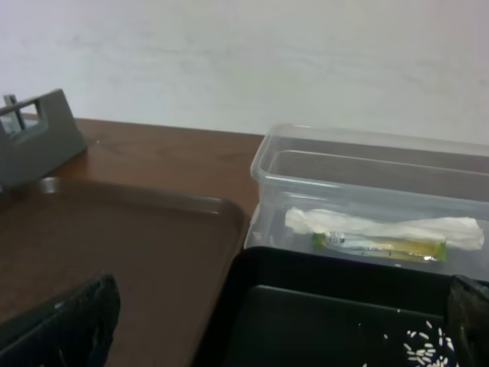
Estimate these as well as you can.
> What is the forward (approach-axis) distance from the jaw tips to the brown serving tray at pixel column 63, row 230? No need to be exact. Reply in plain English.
The brown serving tray at pixel column 63, row 230: 23 cm.
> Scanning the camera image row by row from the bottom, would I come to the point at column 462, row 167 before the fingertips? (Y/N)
N.
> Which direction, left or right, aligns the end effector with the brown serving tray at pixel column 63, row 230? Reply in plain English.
Left.
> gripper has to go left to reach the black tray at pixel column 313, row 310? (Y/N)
N.
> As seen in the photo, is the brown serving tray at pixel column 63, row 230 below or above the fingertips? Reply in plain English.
The brown serving tray at pixel column 63, row 230 appears above the fingertips in the photo.
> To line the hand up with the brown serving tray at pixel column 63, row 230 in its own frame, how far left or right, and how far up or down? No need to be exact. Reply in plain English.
It's 23 cm left and 12 cm down.
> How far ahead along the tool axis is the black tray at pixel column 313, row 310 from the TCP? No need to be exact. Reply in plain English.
The black tray at pixel column 313, row 310: 15 cm.
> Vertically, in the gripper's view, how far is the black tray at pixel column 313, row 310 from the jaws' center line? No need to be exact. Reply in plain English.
You need 15 cm down.
